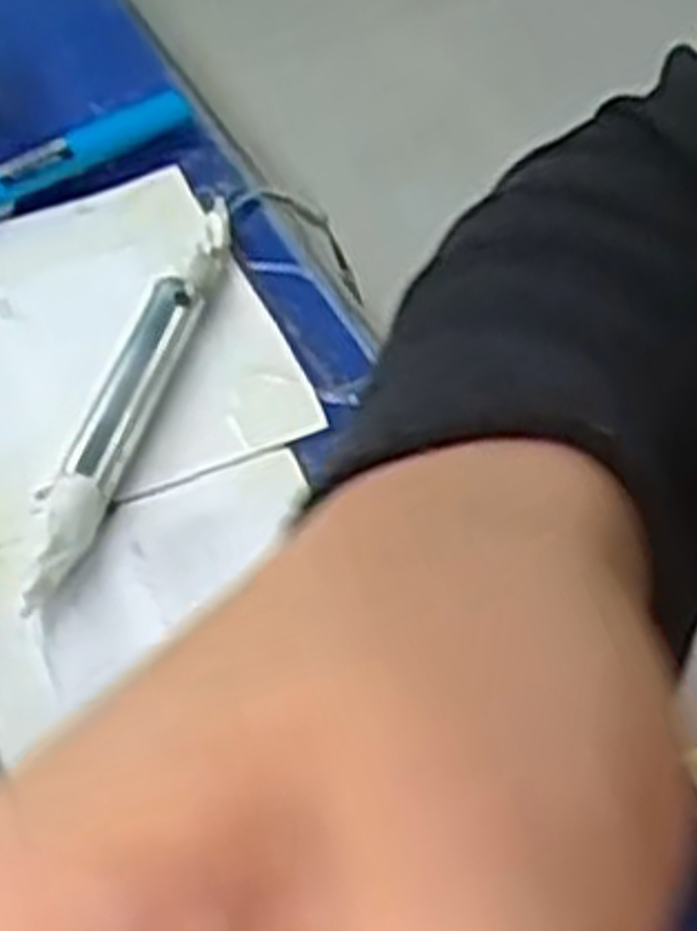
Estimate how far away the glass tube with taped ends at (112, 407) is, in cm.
41.5
